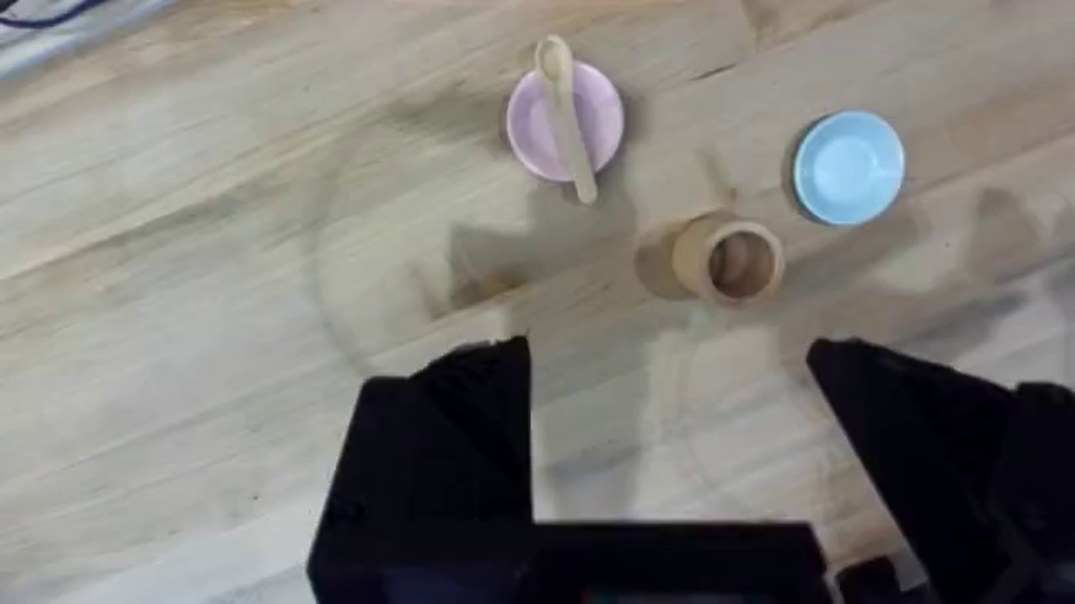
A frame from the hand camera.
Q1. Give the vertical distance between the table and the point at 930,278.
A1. 0.0 centimeters

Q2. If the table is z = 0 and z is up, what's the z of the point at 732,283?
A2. 3.3 centimeters

